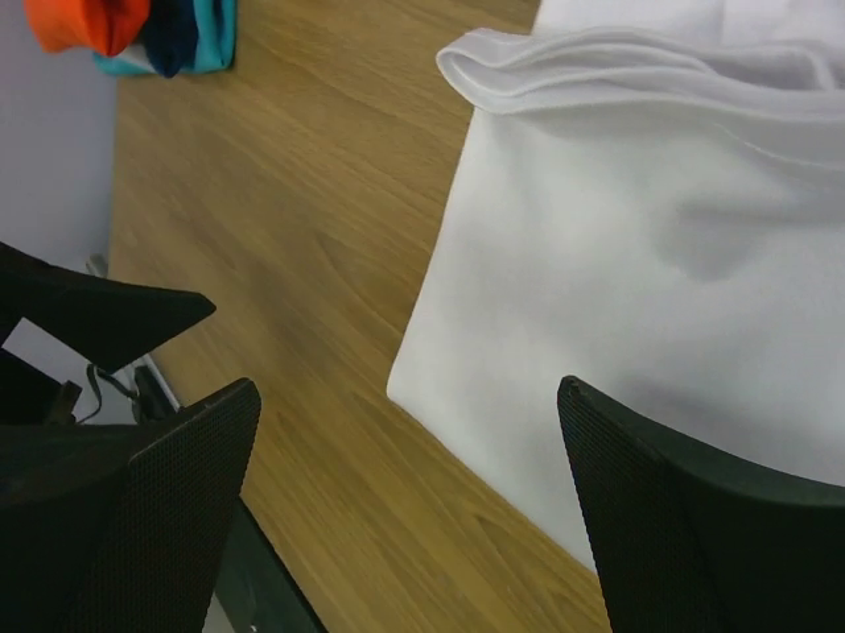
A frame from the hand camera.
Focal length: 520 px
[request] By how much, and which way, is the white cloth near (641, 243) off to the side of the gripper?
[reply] 7.4 centimeters to the right.
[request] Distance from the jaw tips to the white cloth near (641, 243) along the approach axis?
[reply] 4.2 centimeters.
